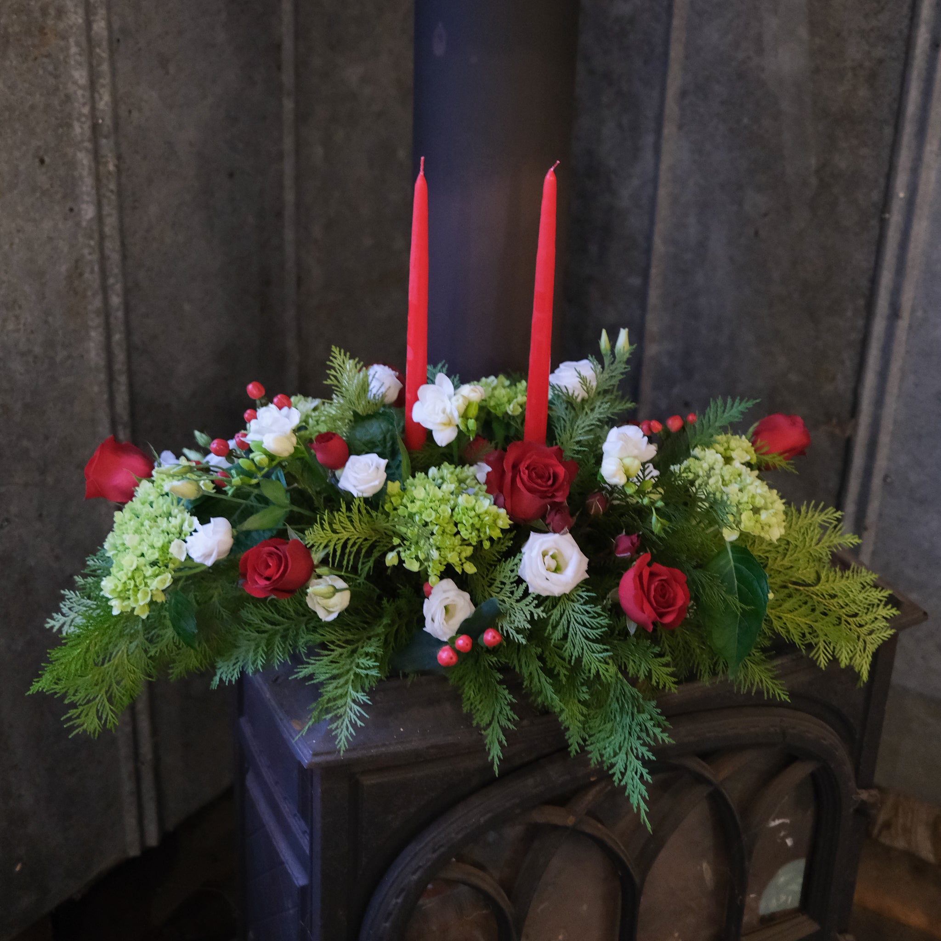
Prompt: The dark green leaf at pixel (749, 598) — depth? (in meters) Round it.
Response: I'd say 1.09 m.

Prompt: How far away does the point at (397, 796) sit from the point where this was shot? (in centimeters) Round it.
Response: The camera is 108 cm from the point at (397, 796).

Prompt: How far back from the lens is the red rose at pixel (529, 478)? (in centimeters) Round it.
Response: That's 108 cm.

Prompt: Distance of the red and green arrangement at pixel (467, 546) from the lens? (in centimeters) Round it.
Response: I'd say 109 cm.

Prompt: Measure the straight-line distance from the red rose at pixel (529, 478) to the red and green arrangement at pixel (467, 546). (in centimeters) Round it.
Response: They're about 7 cm apart.

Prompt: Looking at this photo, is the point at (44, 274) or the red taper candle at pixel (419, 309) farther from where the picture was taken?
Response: The point at (44, 274) is the more distant one.

